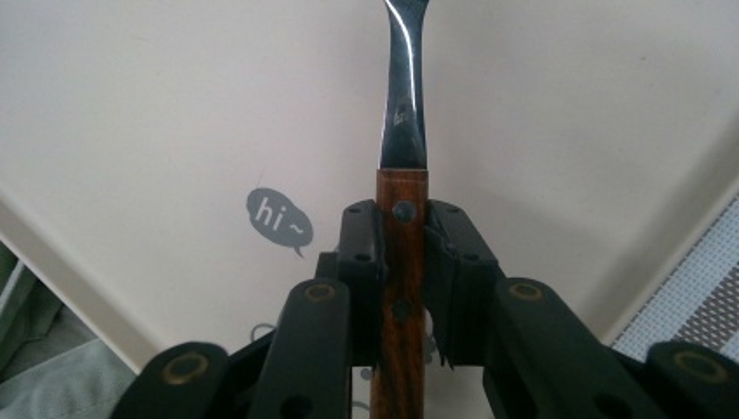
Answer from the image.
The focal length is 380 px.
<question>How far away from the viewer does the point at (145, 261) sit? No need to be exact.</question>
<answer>around 17 cm</answer>
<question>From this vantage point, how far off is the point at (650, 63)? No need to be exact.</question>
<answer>around 12 cm</answer>
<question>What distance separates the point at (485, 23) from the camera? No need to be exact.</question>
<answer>around 13 cm</answer>
